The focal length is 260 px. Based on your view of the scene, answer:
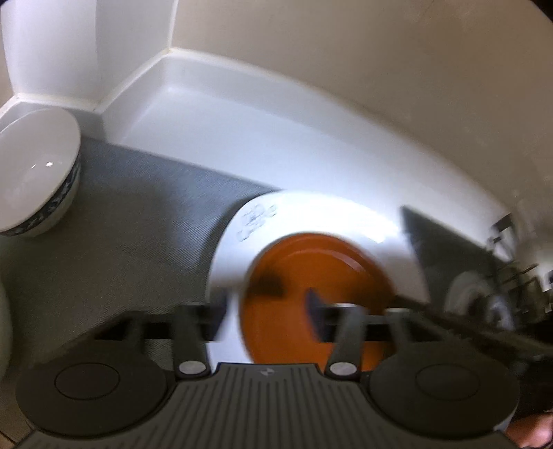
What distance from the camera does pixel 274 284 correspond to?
199 mm

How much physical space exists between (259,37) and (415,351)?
335mm

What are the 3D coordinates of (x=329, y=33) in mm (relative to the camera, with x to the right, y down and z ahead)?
(70, -232, 231)

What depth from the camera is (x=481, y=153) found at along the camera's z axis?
312 millimetres

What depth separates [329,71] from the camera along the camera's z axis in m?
0.276

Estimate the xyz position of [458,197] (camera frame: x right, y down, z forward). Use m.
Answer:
(0.354, -0.059, 0.382)

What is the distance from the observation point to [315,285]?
0.213 metres

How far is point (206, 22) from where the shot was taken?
232 mm

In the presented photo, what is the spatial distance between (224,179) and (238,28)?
197mm

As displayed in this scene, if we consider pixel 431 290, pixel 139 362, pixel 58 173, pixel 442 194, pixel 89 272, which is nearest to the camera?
pixel 139 362

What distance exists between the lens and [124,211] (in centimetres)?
19.6

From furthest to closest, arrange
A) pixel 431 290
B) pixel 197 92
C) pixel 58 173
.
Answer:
1. pixel 197 92
2. pixel 431 290
3. pixel 58 173

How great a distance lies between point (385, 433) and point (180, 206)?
0.218 metres

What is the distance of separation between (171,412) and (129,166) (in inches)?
9.15

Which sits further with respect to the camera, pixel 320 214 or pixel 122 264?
pixel 320 214

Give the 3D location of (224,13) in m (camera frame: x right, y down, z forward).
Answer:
(-0.056, -0.259, 0.221)

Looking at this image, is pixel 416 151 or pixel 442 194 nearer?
pixel 416 151

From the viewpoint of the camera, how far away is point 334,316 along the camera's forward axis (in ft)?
0.355

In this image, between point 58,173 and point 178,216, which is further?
point 178,216

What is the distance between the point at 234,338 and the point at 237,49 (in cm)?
32.2

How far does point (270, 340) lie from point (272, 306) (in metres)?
0.027

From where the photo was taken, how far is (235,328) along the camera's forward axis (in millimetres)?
164

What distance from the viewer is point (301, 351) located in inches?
7.15
